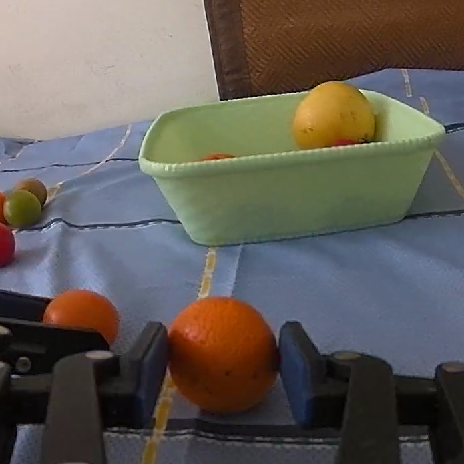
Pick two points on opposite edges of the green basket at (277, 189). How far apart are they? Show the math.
True span: about 14.6 cm
Edges: (155, 181), (434, 148)
Apparent span = sqrt((434 - 155)^2 + (181 - 148)^2) = 281 px
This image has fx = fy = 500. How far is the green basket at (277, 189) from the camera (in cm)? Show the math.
Depth = focal length * true span / apparent span = 500 * 14.6 / 281 = 26.0 cm
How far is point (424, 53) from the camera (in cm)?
45.8
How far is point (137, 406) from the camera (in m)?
0.094
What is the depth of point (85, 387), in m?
0.083
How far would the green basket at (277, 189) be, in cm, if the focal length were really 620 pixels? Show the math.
Depth = focal length * true span / apparent span = 620 * 14.6 / 281 = 32.2 cm
